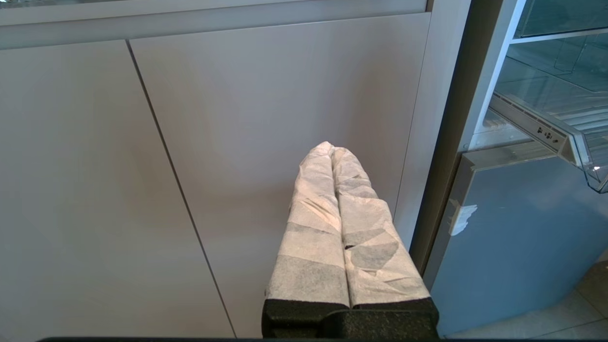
what is distance between the spot at pixel 237,307 and the spot at pixel 262,16
[centimetres] -> 77.2 cm
I need the actual distance from the spot at pixel 491,131 to the spot at pixel 242,64, not the on-screen one. [centimetres] -> 46.8 cm
Please verify whether the lens is less than 100 cm from the spot at pixel 491,131. -> yes
Could you figure out which of the spot at pixel 237,307 and the spot at pixel 242,64 is farther away? -> the spot at pixel 237,307
When you look at this photo, can you tell me which of the two, the spot at pixel 569,263 or the spot at pixel 401,131, is positioned farther away from the camera that took it? -> the spot at pixel 569,263
distance from camera to the spot at pixel 560,44? [centimetres] -> 52.7 cm
If I'm looking through this camera, how far away is the spot at pixel 262,16? [centimetres] -> 43.5 cm
Give the 3D distance separating the spot at pixel 401,131 and the spot at pixel 569,263. [centimetres] -> 71.3 cm
